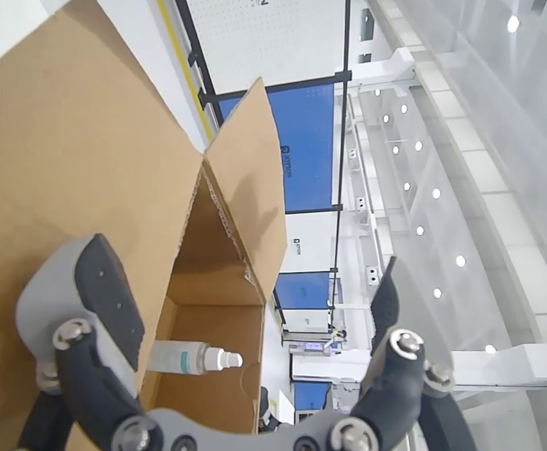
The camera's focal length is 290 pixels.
distance camera to the surface at x=290, y=209 (meters) = 3.329
the bottle located at x=187, y=356 / the surface at x=94, y=376 distance (meters) = 0.310
camera range to the bottle located at x=187, y=356 (meters) = 0.340
the surface at x=242, y=58 depth from viewpoint (meters) = 2.172
the surface at x=38, y=151 range from camera (meters) = 0.107
